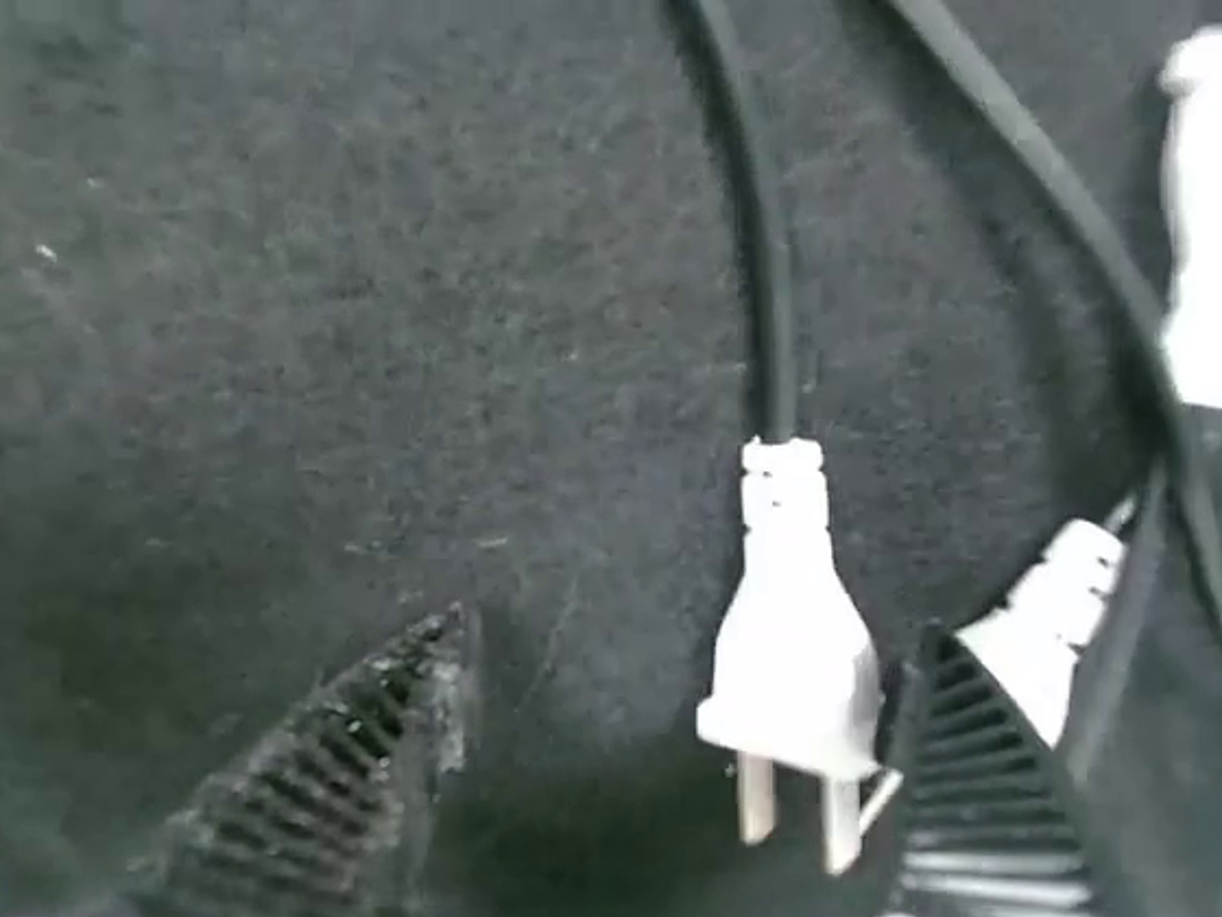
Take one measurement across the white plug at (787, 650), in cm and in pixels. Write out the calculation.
Real size ≈ 2.2 cm
Edge pixels: (719, 639), (876, 666)
Size in pixels = √((876 - 719)² + (666 - 639)²) = 159 px
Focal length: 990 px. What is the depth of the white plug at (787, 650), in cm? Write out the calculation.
Depth = focal length · real size / size in pixels = 990 · 2.2 / 159 = 13.7 cm
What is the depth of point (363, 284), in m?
0.122
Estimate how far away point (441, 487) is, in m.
0.131
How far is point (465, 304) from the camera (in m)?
0.124
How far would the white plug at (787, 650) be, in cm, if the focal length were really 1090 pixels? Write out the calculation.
Depth = focal length · real size / size in pixels = 1090 · 2.2 / 159 = 15.1 cm
